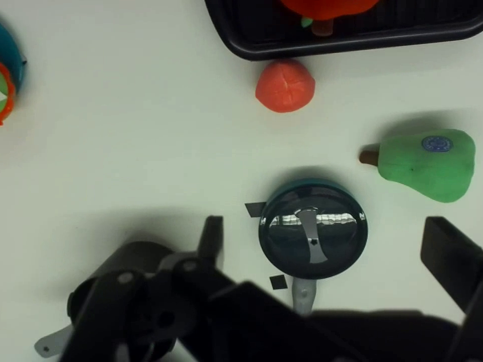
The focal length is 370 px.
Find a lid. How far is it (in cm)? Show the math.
Position in the image: (336, 251)
Opposite edges: (275, 193), (349, 267)
Size in the image = √((349 - 275)² + (267 - 193)²) = 105 px
Real size ≈ 11.4 cm
Distance = focal length · real size / size in the image = 370 · 11.4 / 105 = 40.2 cm
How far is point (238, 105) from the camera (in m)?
0.369
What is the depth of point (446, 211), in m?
0.395
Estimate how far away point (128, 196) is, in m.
0.417
